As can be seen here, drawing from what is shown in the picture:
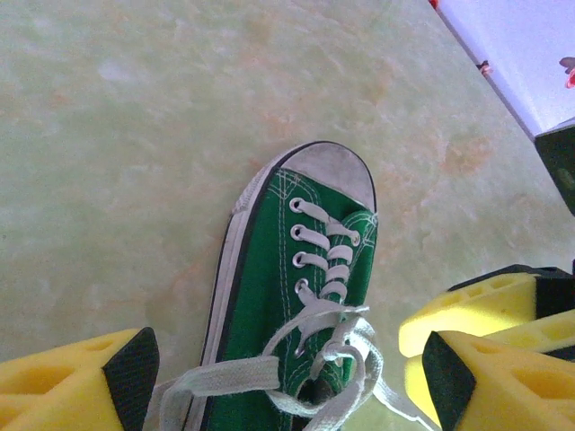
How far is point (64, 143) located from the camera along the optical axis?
187mm

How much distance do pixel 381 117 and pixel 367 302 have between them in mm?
210

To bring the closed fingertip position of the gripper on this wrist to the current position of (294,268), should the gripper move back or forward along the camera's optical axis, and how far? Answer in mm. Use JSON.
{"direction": "forward", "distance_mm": 89}

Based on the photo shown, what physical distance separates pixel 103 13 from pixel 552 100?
689mm

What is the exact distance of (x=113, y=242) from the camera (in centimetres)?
17.7

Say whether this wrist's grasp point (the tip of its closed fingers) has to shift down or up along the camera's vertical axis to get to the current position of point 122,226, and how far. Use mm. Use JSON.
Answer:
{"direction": "up", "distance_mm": 24}

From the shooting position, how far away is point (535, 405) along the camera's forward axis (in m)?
0.058

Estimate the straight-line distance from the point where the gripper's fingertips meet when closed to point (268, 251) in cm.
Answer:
9.1

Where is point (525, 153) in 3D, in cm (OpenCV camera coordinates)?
(37.1, -9.6, 54.6)

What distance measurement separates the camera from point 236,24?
31.5 centimetres

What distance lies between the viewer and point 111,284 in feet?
0.549

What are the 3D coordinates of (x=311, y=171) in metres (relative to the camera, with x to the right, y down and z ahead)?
(0.014, -0.026, 0.215)

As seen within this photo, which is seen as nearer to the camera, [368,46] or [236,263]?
[236,263]

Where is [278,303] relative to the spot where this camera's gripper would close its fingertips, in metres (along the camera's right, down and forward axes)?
(-0.005, 0.013, 0.078)

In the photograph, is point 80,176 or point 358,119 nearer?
point 80,176

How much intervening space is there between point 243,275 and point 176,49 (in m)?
0.187

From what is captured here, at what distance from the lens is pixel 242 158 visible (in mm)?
245

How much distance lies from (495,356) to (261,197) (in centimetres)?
14.4

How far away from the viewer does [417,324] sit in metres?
0.164

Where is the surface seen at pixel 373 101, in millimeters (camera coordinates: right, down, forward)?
(92, -121, 376)

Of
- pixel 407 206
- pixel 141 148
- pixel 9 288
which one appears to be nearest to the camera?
pixel 9 288

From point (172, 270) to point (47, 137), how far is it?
0.314 ft

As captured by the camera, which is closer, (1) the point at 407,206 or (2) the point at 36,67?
(2) the point at 36,67

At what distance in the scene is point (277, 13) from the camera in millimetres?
359

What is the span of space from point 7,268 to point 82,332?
41 mm

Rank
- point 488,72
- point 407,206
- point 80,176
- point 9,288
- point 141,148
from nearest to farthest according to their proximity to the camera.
point 9,288 → point 80,176 → point 141,148 → point 407,206 → point 488,72

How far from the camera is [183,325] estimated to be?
0.175 m
